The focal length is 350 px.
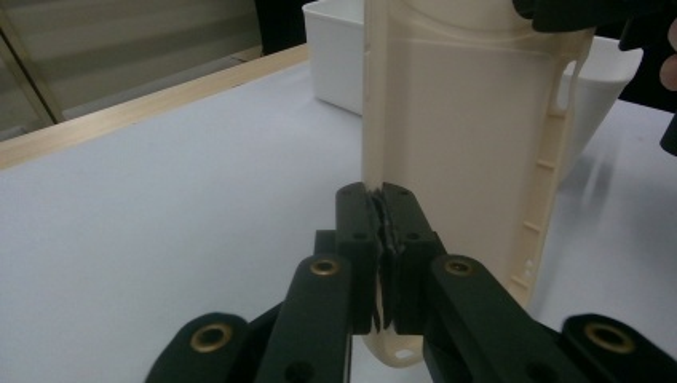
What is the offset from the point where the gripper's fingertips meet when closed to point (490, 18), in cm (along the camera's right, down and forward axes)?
(4.1, -6.5, 0.1)

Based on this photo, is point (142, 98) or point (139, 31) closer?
point (142, 98)

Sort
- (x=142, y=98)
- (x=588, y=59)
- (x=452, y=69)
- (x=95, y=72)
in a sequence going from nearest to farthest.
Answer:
(x=452, y=69) → (x=588, y=59) → (x=142, y=98) → (x=95, y=72)

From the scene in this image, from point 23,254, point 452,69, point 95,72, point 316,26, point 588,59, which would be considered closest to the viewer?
point 452,69

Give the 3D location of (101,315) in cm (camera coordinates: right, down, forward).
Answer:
(-13.2, 6.8, 19.1)

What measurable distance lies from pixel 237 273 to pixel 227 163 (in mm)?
117

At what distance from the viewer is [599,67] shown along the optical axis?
0.872 ft

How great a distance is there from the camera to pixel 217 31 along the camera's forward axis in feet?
5.010

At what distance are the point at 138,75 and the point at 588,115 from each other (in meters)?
1.543

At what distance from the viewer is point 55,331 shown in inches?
7.23

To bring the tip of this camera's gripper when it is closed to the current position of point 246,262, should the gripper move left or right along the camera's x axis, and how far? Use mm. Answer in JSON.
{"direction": "left", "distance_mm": 68}

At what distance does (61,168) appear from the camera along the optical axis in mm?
288

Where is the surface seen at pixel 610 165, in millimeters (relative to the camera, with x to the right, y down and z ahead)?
(242, -24, 306)

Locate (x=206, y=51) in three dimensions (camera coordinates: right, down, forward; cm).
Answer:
(-58.8, -62.3, 153.3)

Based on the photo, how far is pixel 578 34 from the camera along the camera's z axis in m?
0.118

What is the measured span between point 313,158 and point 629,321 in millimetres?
238

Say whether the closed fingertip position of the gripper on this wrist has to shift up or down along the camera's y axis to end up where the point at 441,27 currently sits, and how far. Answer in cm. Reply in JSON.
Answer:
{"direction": "up", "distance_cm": 6.2}

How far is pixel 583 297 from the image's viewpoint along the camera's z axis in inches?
8.00

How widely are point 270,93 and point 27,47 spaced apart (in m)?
1.176

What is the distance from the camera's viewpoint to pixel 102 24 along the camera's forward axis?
1.202 metres

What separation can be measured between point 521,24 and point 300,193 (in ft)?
0.614

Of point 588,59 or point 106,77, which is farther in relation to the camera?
point 106,77

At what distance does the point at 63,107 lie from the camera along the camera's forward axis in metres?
1.216

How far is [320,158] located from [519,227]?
0.185 metres

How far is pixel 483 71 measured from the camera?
119 mm

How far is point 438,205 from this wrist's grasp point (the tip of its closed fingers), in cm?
3.7
